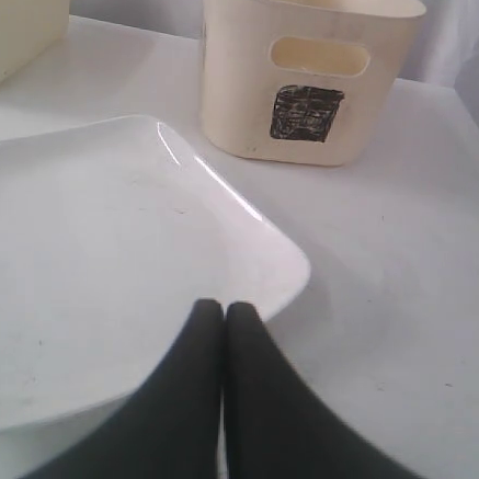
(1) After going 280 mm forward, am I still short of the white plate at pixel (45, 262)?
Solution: no
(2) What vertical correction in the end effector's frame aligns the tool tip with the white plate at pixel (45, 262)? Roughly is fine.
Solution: down 97 mm
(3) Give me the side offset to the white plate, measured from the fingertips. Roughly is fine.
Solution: left 116 mm
